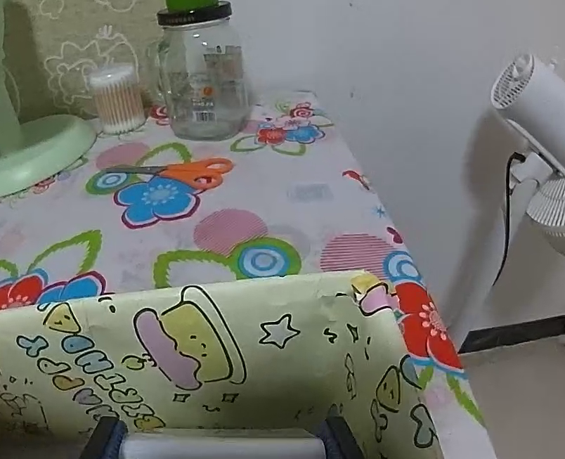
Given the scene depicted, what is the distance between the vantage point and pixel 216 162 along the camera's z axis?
0.404 meters

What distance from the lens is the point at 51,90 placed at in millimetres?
509

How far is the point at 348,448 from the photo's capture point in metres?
0.094

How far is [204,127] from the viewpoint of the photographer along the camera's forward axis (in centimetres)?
42.9

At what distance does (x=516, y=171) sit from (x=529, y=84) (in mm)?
129

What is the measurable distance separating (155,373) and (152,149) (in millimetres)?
336

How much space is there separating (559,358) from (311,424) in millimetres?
1240

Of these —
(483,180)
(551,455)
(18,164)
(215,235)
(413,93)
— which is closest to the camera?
(215,235)

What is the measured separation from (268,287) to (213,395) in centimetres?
5.2

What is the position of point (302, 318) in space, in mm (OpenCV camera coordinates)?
(7, 29, 141)

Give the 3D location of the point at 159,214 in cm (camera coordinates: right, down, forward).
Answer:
(-9.8, -1.3, 33.9)

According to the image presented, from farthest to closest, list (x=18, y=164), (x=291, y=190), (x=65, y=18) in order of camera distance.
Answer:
(x=65, y=18) > (x=18, y=164) > (x=291, y=190)

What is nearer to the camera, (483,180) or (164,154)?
(164,154)

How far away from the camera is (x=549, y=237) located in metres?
0.522

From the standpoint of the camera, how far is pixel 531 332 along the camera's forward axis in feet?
3.585

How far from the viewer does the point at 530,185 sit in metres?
0.532

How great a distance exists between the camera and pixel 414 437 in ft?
0.314

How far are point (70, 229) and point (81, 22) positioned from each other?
0.312 m

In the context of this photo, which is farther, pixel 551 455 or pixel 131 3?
pixel 551 455

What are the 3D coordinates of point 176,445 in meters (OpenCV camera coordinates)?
(-0.025, 0.052, 0.094)

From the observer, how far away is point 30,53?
0.470m

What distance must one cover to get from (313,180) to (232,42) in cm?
16.3

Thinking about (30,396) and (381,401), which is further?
(30,396)
